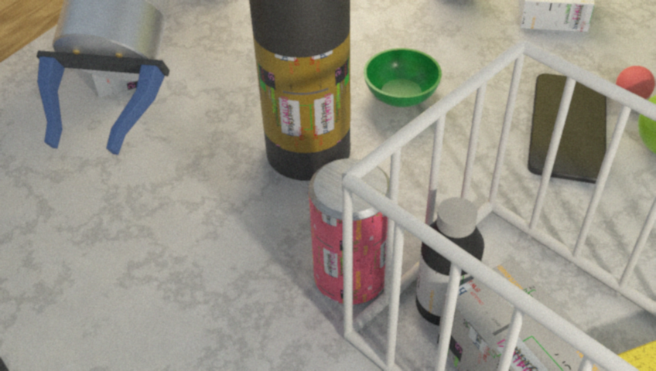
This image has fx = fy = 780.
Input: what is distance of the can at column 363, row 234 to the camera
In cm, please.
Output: 60.9 cm
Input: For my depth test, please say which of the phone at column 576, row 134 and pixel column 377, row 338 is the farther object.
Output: the phone at column 576, row 134
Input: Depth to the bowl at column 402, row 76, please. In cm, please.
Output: 88.4 cm
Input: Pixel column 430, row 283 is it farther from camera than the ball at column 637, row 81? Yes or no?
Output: no
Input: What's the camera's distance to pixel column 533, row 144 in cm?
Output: 80.1 cm
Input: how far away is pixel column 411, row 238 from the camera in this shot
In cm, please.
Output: 73.2 cm
